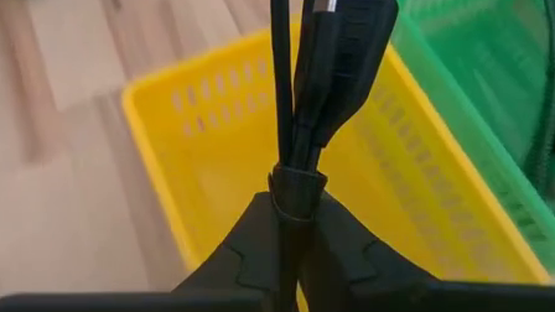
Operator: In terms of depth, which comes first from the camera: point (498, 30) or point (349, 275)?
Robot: Point (349, 275).
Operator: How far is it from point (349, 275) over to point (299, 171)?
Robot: 1.3 inches.
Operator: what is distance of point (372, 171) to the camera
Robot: 8.5 inches.
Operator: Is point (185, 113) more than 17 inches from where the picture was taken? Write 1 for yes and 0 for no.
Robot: 0
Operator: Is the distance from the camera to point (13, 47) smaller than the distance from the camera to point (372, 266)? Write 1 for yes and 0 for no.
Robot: 0
